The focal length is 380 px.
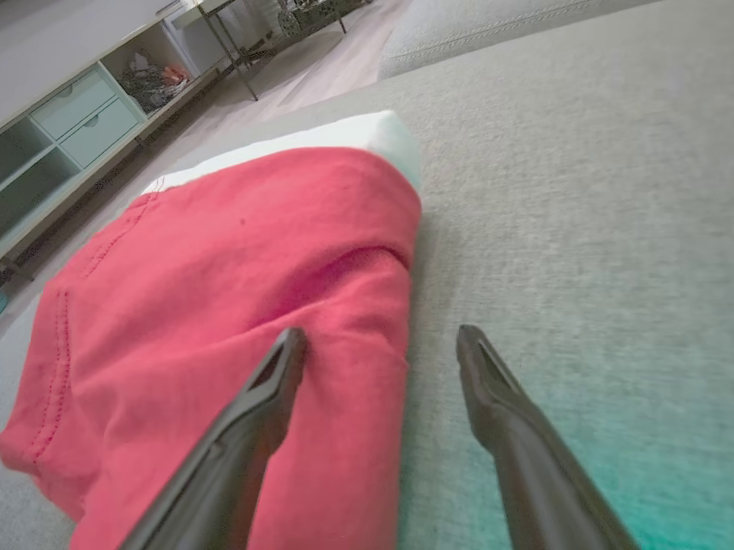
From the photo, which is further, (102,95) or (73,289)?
(102,95)

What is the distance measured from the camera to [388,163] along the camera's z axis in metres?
0.130

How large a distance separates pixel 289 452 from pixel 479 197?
0.122 m

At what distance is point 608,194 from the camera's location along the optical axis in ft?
0.430

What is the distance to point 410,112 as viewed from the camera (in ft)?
0.812

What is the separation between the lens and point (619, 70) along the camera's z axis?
0.181 m

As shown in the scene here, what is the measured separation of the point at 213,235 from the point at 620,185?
14.2 cm

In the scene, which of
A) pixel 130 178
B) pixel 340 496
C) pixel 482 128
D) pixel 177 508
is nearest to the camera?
pixel 177 508

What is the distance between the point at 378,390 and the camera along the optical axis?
95 mm

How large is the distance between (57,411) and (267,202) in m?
0.111

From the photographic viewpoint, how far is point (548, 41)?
245mm

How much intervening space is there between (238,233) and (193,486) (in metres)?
0.082

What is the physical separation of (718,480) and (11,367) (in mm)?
397

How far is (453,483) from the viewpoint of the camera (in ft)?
0.310

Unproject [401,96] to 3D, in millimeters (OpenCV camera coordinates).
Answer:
(24, -128, 280)

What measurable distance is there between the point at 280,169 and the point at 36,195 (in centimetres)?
219.2

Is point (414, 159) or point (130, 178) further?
point (130, 178)

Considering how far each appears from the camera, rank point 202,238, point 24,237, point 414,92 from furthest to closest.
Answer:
point 24,237 > point 414,92 > point 202,238

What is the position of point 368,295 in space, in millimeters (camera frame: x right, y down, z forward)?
(0, 6, 110)

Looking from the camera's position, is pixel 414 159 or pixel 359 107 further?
pixel 359 107

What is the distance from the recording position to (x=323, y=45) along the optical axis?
2.319 metres

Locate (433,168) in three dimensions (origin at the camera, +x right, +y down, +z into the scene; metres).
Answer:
(0.033, -0.052, 0.189)

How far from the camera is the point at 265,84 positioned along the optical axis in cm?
223.4
